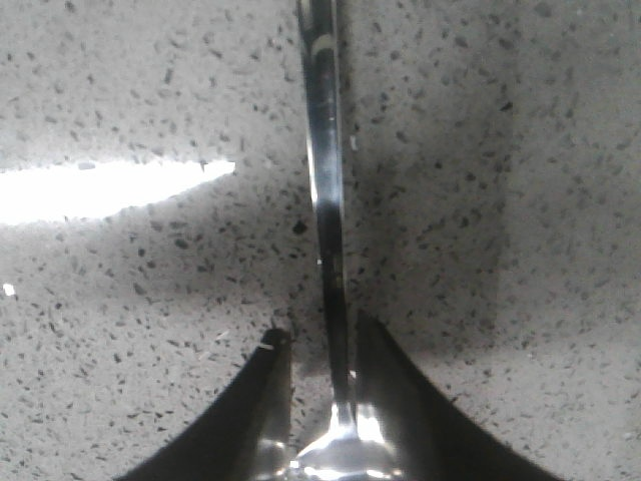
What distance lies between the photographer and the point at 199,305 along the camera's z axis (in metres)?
0.127

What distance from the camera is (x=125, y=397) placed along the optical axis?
0.444 ft

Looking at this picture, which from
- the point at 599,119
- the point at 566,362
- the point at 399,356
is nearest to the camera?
the point at 399,356

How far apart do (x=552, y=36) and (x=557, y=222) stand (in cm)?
4.4

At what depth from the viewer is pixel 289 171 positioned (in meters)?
0.117

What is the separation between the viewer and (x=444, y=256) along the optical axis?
126 millimetres

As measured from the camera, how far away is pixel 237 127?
11.3 cm

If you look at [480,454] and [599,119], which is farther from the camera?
[599,119]

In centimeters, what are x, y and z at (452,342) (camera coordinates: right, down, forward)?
(3.7, 3.1, 13.5)

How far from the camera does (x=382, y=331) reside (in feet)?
0.360

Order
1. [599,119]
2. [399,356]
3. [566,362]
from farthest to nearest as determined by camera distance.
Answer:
1. [566,362]
2. [599,119]
3. [399,356]

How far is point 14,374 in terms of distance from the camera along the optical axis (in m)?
0.131

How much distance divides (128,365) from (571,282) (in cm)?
11.9

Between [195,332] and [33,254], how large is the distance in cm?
4.3

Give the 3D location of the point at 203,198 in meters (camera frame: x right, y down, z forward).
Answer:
(-0.027, -0.007, 0.118)

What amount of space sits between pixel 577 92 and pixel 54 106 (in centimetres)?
11.7

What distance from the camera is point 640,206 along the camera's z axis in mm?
125

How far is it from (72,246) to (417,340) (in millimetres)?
91

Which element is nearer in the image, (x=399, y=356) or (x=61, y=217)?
(x=399, y=356)

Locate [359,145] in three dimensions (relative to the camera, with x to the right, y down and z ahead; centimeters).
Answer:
(1.0, -1.9, 11.5)

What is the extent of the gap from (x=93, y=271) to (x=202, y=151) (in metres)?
0.041

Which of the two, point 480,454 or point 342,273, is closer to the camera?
point 480,454

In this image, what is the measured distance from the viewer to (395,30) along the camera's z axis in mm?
108
